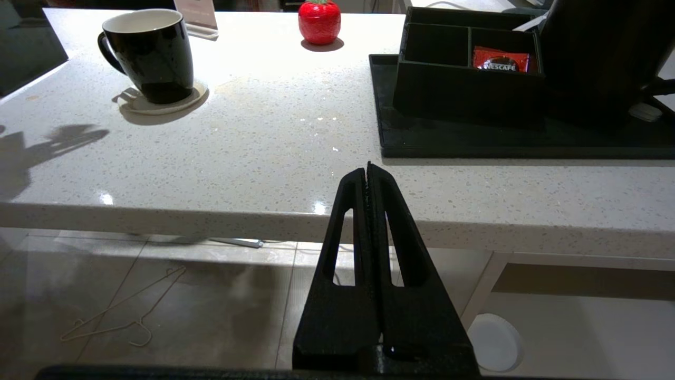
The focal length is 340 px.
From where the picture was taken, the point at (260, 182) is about 12.7 in away.
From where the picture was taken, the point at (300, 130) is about 14.9 in away.
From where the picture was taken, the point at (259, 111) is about 16.1 in away.
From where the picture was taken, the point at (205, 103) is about 16.8 in away.
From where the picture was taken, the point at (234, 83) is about 18.3 in away.
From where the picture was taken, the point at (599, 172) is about 12.6 in away.
